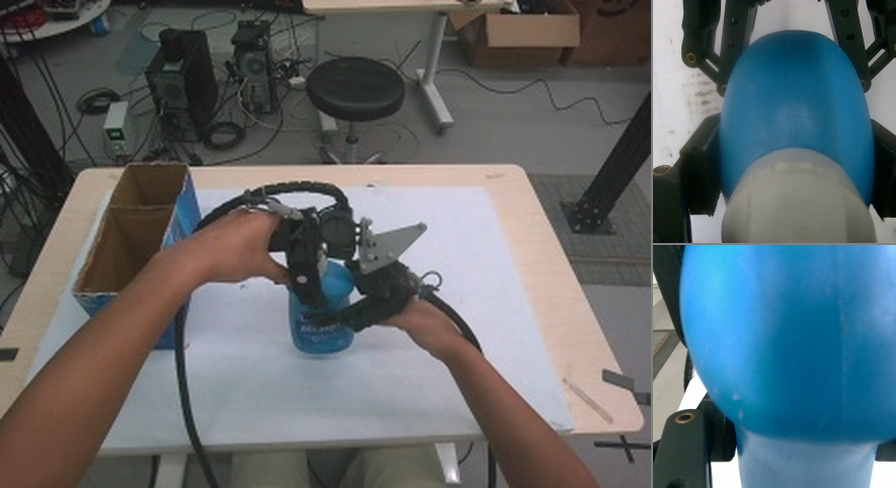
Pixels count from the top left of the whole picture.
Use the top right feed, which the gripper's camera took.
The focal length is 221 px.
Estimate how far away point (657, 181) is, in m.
0.066
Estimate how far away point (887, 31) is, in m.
0.081
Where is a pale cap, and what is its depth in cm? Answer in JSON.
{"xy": [799, 202], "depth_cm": 5.5}
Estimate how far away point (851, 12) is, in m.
0.080
